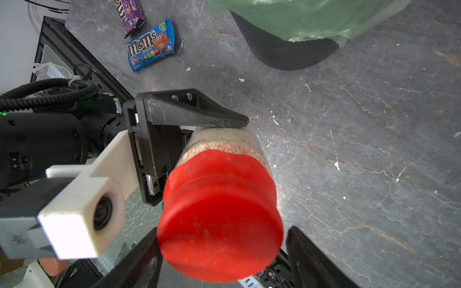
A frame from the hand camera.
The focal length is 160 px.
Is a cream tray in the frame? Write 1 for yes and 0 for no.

0

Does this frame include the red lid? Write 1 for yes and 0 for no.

1

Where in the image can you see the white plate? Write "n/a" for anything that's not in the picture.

n/a

